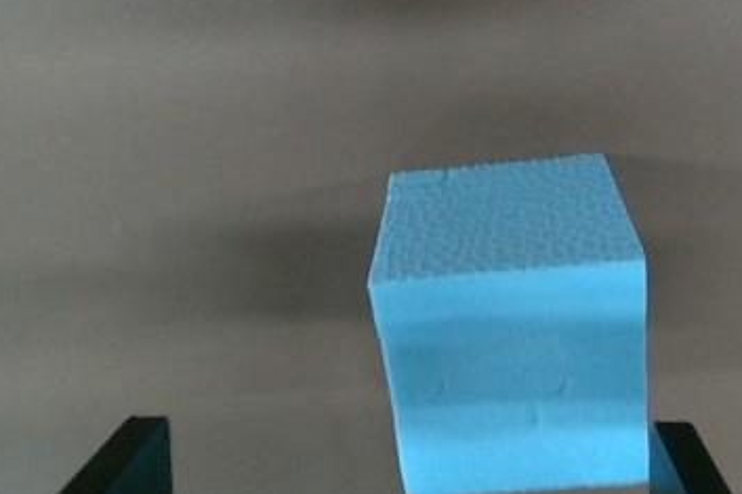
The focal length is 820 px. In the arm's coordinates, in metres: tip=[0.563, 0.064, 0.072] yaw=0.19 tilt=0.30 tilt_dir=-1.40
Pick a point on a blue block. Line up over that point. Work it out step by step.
Blue block: at (516, 326)
Going straight down, the gripper lands at: (418, 376)
Offset right in the picture ≈ 0.022 m
Offset up in the picture ≈ 0.013 m
Picture right, in the arm's axes = (cos(yaw), sin(yaw)) = (cos(0.19), sin(0.19)) = (0.982, 0.189)
Picture up, in the arm's axes = (-sin(yaw), cos(yaw)) = (-0.189, 0.982)
Move = offset right × picture right + offset up × picture up = 0.022 × (0.982, 0.189) + 0.013 × (-0.189, 0.982) = (0.019, 0.017) m
Target = tip + move = (0.563, 0.064) + (0.019, 0.017) = (0.582, 0.081) m
Distance to move = √(0.019² + 0.017²) = 0.025 m
Lined up already (within 0.02 m)? 0.025 ≥ 0.02, so no
